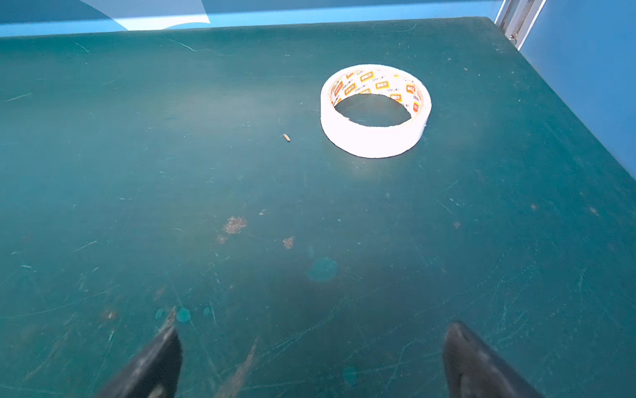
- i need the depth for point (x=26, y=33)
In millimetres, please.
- 367 mm
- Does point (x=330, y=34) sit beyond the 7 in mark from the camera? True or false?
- True
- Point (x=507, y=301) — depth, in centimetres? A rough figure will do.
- 17 cm
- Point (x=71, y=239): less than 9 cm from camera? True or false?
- False
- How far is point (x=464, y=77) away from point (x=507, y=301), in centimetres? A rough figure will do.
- 21 cm
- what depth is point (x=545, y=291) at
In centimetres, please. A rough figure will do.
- 18 cm
